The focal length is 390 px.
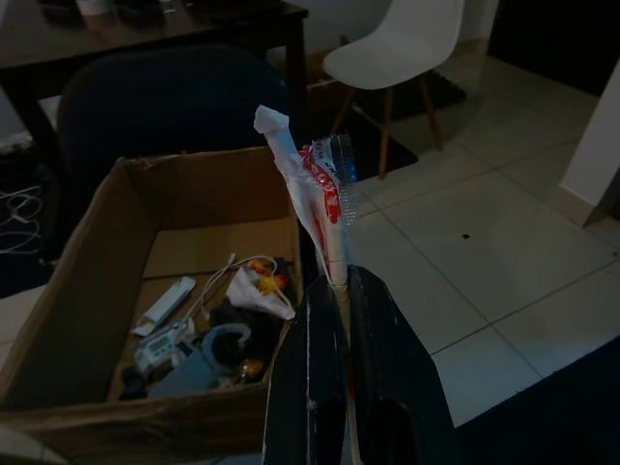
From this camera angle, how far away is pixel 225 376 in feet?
1.63

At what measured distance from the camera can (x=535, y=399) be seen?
0.91m

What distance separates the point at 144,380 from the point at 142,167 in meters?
0.36

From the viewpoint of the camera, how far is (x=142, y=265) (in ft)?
2.31

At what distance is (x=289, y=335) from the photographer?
0.08 meters

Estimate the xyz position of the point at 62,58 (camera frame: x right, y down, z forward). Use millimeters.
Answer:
(-513, -350, 806)

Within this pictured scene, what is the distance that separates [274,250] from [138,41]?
0.55m

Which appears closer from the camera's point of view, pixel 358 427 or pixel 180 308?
pixel 358 427

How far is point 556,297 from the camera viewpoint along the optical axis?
1091 mm

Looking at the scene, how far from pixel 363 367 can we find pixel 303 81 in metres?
1.06

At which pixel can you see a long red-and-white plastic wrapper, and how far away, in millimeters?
(315, 189), 105 millimeters

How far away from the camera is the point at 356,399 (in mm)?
71

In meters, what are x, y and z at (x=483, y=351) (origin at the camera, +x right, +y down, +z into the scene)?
(0.440, 0.312, 0.990)

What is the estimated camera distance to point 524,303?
1083 millimetres

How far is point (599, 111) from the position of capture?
1.15 m

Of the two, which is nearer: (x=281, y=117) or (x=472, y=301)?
(x=281, y=117)

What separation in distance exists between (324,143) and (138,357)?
1.798 feet

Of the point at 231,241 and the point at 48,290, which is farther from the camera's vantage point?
the point at 231,241
